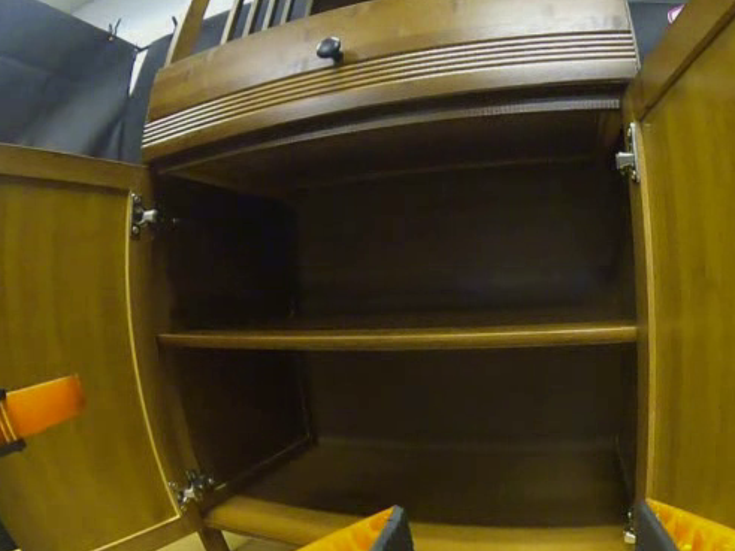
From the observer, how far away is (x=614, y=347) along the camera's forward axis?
68.0 cm

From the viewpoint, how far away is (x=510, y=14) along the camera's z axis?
1.226 ft

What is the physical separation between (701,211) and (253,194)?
684mm

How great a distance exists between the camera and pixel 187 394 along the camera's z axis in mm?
606

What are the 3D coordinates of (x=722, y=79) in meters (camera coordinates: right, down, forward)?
(0.155, -0.108, 0.158)

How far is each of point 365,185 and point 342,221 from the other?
83mm

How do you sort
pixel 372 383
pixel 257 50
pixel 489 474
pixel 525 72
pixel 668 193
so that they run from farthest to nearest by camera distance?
pixel 372 383, pixel 489 474, pixel 257 50, pixel 525 72, pixel 668 193

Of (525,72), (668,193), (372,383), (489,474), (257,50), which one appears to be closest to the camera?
(668,193)

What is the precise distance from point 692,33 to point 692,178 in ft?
0.311

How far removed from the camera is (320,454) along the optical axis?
32.08 inches

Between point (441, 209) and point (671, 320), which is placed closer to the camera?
point (671, 320)

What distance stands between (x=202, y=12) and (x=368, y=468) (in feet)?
2.818

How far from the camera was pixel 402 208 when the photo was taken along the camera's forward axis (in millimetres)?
817

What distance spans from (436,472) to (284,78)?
0.655m

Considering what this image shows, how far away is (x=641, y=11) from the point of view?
2.395ft

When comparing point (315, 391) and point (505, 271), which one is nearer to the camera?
point (505, 271)

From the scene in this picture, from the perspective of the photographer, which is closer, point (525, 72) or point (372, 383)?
point (525, 72)

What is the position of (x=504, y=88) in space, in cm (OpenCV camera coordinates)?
(10.9, -18.6, 37.5)

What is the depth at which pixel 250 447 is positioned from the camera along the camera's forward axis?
72.0 cm

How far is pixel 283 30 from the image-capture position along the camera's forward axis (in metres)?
0.483

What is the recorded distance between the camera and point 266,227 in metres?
0.812

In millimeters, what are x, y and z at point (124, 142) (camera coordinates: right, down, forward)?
(-757, -436, 1251)

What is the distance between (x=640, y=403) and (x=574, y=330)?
0.315 feet
